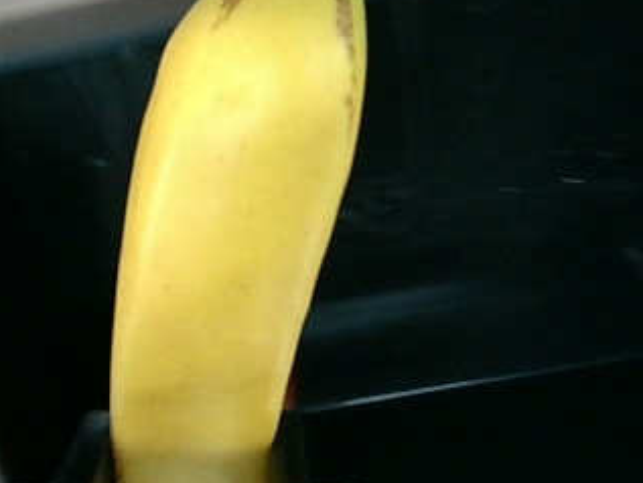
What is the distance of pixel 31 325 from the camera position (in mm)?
322

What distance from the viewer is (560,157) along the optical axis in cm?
34.4

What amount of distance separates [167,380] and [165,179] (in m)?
0.04

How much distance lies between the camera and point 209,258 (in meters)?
0.12

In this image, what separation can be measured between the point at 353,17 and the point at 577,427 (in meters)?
0.30

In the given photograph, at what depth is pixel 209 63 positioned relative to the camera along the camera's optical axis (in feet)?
0.37

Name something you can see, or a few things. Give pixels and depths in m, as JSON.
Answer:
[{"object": "banana", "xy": [230, 274], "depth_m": 0.124}]

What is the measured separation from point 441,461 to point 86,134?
214mm

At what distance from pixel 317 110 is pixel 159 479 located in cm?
7.0

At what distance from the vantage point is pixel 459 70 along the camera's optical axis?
12.57 inches

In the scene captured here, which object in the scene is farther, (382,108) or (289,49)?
(382,108)

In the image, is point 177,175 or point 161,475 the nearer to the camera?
point 177,175

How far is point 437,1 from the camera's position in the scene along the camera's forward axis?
303mm

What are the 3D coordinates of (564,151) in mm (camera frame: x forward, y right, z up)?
(343, 103, 39)

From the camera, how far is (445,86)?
0.32 m

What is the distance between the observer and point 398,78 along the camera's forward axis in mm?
318

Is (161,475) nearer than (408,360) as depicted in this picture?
Yes

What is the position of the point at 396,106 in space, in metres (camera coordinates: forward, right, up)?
(0.325, 0.030, 0.056)
